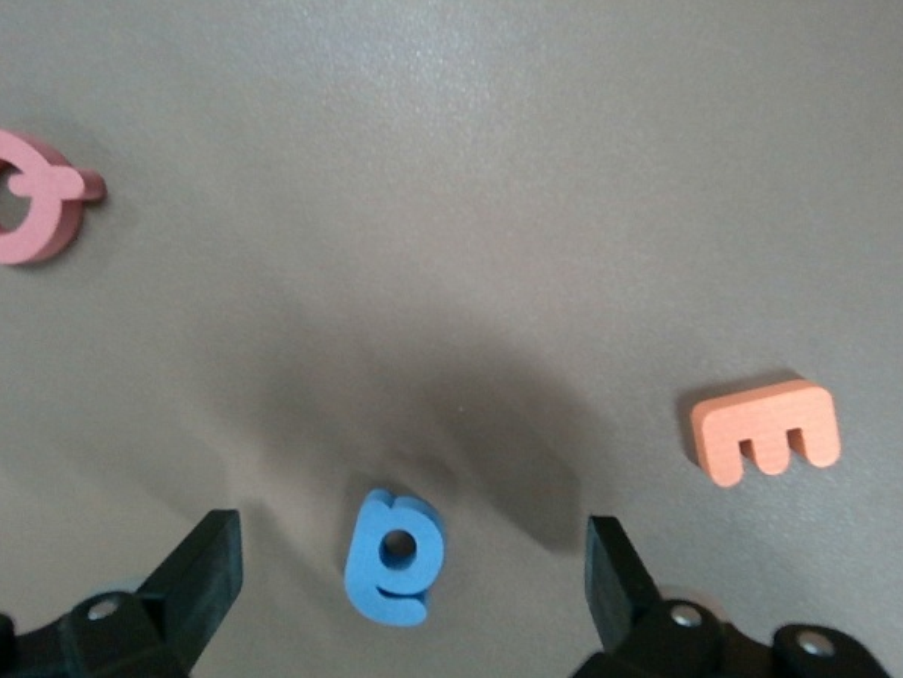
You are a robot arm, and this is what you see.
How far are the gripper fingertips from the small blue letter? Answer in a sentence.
The gap between the jaw tips and the small blue letter is about 0.6 inches.
